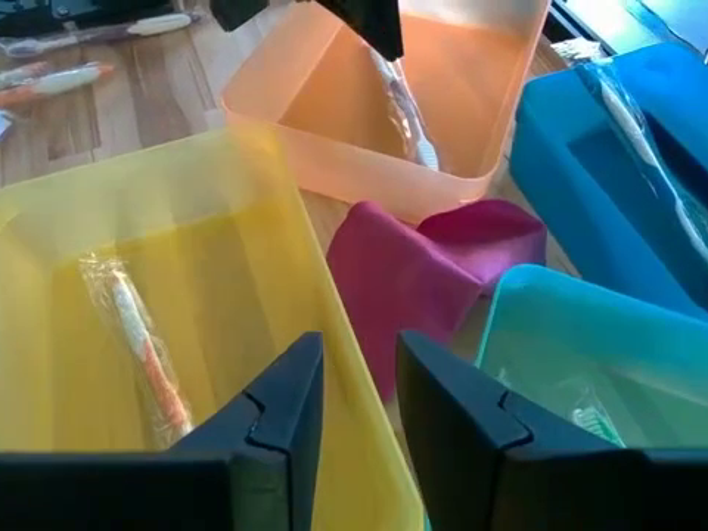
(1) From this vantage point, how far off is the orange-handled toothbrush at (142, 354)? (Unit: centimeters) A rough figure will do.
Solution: Roughly 28 cm
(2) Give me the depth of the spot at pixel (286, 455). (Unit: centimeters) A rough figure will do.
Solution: Roughly 6 cm
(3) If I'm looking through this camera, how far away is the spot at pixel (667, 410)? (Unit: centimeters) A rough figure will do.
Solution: Roughly 28 cm
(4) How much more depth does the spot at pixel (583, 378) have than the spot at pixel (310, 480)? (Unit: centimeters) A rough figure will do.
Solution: Roughly 21 cm
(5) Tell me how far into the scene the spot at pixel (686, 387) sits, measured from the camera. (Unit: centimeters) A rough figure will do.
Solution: Roughly 28 cm
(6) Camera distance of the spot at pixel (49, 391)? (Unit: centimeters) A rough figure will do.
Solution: Roughly 27 cm
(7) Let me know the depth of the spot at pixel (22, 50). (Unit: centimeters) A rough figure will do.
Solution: Roughly 42 cm
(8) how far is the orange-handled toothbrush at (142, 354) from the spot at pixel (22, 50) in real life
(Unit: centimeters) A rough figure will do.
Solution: Roughly 35 cm
